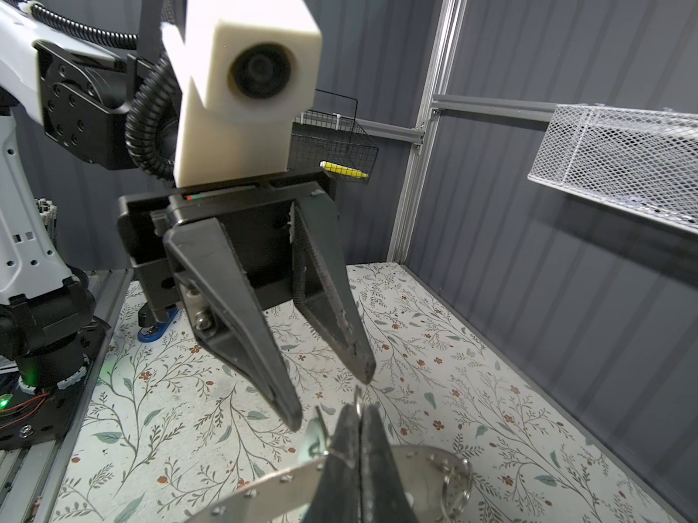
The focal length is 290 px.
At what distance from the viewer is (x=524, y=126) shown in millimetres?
584

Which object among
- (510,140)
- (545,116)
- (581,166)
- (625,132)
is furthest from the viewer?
(510,140)

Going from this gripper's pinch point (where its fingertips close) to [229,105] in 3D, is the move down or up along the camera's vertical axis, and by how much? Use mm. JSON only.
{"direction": "up", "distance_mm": 98}

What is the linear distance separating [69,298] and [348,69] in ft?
2.209

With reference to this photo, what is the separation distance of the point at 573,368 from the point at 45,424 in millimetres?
807

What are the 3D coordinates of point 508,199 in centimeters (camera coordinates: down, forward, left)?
(-12.9, 63.0, -35.1)

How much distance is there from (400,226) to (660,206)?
0.650 m

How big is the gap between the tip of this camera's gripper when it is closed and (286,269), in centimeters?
10.1

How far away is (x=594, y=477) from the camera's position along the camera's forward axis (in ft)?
1.393

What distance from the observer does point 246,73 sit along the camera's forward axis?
94mm

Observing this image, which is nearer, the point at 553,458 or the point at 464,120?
the point at 553,458

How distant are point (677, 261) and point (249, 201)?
57.6cm

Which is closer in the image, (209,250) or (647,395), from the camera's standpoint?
(209,250)

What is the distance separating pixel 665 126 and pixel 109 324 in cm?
82.3

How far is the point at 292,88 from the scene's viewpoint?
0.105 m

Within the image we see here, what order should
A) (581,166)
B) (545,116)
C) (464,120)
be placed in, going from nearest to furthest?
1. (581,166)
2. (545,116)
3. (464,120)

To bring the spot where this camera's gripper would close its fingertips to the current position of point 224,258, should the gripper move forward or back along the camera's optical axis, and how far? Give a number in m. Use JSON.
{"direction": "forward", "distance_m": 0.024}

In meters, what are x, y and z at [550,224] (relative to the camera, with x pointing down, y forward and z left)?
(-0.068, 0.554, -0.392)

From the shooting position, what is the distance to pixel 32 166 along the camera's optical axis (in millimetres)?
582

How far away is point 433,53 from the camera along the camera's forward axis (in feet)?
2.460

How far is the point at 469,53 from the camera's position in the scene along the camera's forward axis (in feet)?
2.276

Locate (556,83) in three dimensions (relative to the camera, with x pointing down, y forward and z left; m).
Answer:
(-0.310, 0.522, -0.386)

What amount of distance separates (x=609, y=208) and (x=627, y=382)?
0.266 meters

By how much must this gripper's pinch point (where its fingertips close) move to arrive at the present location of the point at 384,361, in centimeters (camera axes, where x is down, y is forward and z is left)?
(13.2, 47.2, -6.5)

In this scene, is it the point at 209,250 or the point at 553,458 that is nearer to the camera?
the point at 209,250

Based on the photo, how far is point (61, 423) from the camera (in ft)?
1.271

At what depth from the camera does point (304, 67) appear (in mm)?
100
